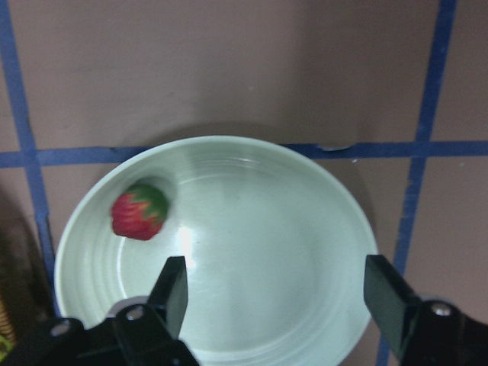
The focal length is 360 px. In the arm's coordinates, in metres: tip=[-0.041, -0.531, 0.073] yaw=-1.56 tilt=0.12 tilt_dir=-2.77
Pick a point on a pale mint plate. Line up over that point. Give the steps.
Pale mint plate: pixel (273, 238)
Spot straight below the gripper: (266, 209)
Error right in the picture: about 0.005 m
Error up in the picture: about -0.021 m
Picture right, in the arm's axes = (cos(yaw), sin(yaw)) = (cos(-1.56), sin(-1.56)) = (0.011, -1.000)
Picture up, in the arm's axes = (-sin(yaw), cos(yaw)) = (1.000, 0.011)
Move = error right * picture right + error up * picture up = 0.005 * (0.011, -1.000) + (-0.021) * (1.000, 0.011) = (-0.021, -0.005) m
New position = tip + move = (-0.041, -0.531) + (-0.021, -0.005) = (-0.062, -0.536) m
Length of the move = sqrt((-0.021)^2 + (-0.005)^2) = 0.022 m
Lined up to begin with (within 0.02 m)? 0.022 >= 0.02, so no
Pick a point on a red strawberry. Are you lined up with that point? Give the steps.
Red strawberry: pixel (139, 211)
Spot straight below the gripper: (266, 209)
Error right in the picture: about -0.072 m
Error up in the picture: about 0.010 m
Picture right, in the arm's axes = (cos(yaw), sin(yaw)) = (cos(-1.56), sin(-1.56)) = (0.011, -1.000)
Picture up, in the arm's axes = (-sin(yaw), cos(yaw)) = (1.000, 0.011)
Move = error right * picture right + error up * picture up = -0.072 * (0.011, -1.000) + 0.010 * (1.000, 0.011) = (0.009, 0.072) m
New position = tip + move = (-0.041, -0.531) + (0.009, 0.072) = (-0.032, -0.459) m
Length of the move = sqrt(0.009^2 + 0.072^2) = 0.073 m
Lined up (within 0.02 m)? 0.073 >= 0.02, so no
